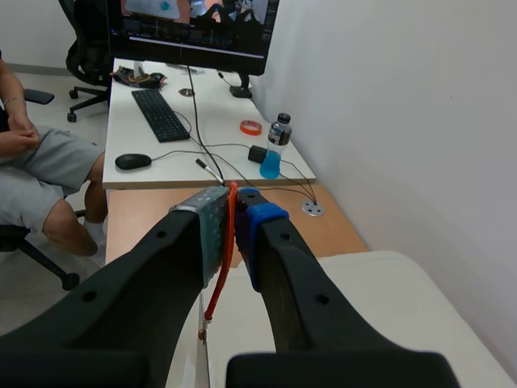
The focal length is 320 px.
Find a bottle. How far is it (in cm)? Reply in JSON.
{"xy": [280, 131], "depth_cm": 96.1}
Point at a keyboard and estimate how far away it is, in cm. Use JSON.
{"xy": [166, 124], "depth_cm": 116.1}
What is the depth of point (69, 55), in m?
2.09
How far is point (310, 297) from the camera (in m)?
0.07
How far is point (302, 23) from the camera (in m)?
1.18
